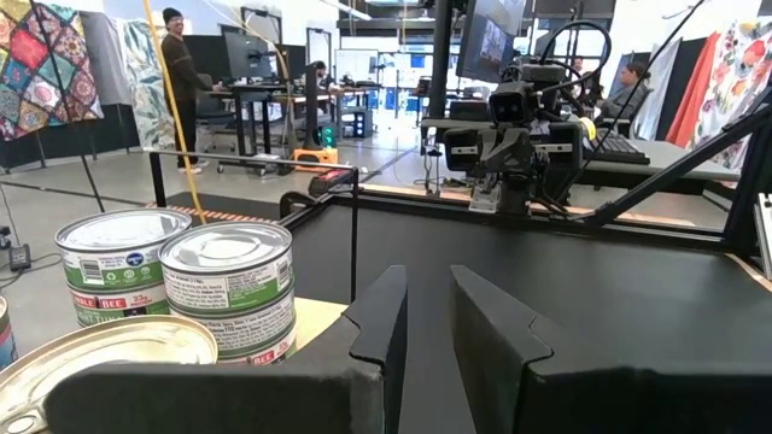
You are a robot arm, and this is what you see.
If you want to line up with the tin at column 111, row 241, is it a left or a right move?
Left.
What's the z-distance of the tin at column 111, row 241 from the camera?
26.1 cm.
